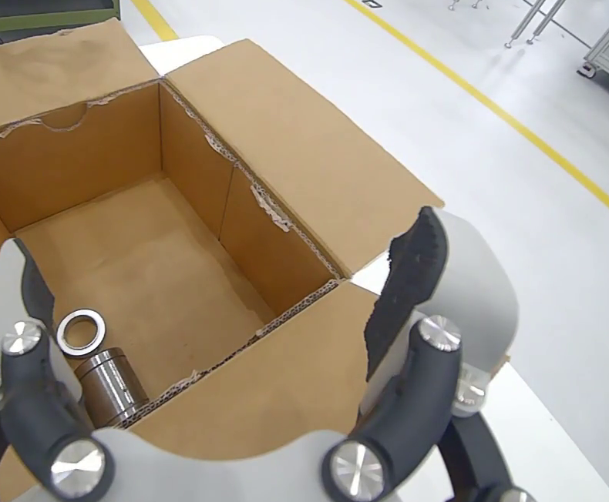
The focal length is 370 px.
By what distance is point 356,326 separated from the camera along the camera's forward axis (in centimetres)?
28.3

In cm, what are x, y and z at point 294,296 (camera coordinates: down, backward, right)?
(4.7, -38.0, -1.6)

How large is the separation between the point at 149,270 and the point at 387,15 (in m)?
2.808

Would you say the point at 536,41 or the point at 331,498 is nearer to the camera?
the point at 331,498

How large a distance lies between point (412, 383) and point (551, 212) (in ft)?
6.694

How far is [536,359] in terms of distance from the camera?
1344mm

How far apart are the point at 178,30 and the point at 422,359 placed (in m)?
2.174

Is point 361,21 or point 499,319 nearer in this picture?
point 499,319

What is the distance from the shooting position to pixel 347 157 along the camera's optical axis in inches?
14.13

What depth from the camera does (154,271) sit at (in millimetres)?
423

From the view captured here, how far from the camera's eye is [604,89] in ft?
9.248

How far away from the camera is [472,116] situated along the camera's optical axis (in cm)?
207.9

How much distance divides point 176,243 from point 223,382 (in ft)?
0.838

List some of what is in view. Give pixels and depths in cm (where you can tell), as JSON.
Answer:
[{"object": "cylinder", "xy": [113, 392], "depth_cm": 30.5}, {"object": "ring", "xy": [85, 331]}]

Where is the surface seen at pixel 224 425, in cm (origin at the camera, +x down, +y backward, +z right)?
(10.6, -22.4, -5.0)

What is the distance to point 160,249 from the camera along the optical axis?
1.442ft

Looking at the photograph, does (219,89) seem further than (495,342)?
Yes

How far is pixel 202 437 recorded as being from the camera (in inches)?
8.55
